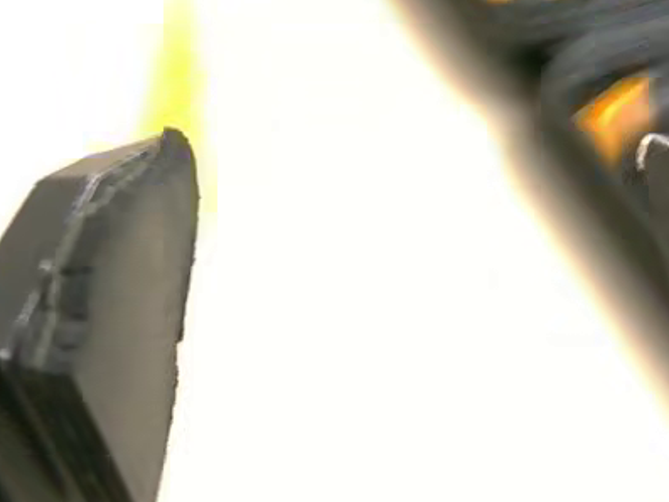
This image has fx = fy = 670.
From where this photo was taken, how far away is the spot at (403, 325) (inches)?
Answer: Close to 6.8 inches.
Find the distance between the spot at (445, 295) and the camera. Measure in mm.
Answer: 179 millimetres from the camera.
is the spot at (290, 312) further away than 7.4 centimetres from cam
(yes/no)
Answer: yes
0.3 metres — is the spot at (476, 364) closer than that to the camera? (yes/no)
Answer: yes
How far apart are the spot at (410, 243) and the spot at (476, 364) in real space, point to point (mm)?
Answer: I'd say 39 millimetres.
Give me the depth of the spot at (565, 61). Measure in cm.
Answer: About 19.7 centimetres.
